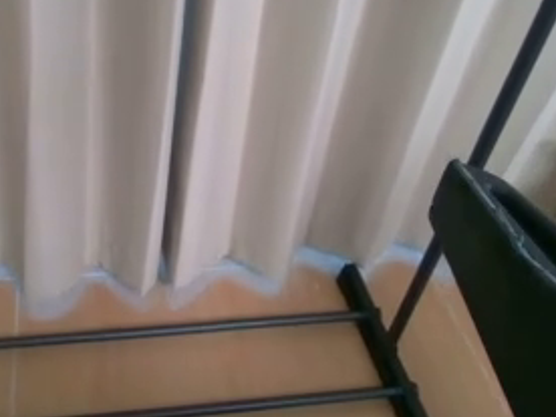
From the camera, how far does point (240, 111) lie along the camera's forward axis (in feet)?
3.489

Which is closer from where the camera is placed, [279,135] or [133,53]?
[133,53]

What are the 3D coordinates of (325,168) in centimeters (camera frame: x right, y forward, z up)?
(7.9, 125.6, 7.5)

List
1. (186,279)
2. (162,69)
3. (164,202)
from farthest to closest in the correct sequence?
(186,279) → (164,202) → (162,69)

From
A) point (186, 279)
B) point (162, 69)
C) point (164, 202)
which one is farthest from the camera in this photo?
point (186, 279)

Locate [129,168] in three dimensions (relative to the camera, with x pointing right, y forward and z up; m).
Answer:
(-0.245, 1.059, 0.067)

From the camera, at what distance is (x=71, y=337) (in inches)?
44.95

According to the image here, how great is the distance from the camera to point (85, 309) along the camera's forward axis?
121.4 cm

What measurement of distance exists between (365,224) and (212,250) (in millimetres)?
294

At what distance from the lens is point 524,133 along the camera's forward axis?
1225 millimetres

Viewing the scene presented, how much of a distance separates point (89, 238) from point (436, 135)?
26.07 inches

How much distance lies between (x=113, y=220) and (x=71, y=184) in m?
0.120

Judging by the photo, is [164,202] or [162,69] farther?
[164,202]

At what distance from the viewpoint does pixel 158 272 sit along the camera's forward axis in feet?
4.107

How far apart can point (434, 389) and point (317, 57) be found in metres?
0.630

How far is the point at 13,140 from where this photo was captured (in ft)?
3.141

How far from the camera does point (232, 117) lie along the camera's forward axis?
3.449 feet

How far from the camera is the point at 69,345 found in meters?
1.139

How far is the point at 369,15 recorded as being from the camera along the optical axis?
3.457 ft

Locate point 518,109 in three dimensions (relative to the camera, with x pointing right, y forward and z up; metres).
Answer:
(0.391, 1.202, 0.166)

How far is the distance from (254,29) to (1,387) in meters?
0.716

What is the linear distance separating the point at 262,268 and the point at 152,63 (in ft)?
1.726

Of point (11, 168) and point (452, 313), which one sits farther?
point (452, 313)
